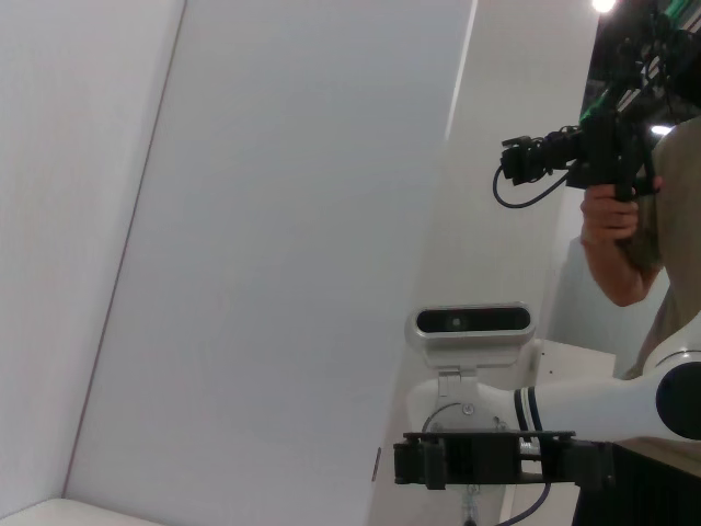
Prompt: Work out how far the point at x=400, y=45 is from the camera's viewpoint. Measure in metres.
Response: 0.905 metres

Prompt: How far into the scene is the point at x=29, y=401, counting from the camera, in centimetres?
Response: 75.0 centimetres

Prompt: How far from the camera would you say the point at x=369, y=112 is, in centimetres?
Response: 89.6 centimetres

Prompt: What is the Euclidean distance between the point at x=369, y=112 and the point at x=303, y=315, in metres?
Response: 0.285 metres

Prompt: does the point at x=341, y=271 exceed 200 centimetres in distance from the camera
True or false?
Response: false

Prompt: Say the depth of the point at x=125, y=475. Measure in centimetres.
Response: 85.5 centimetres

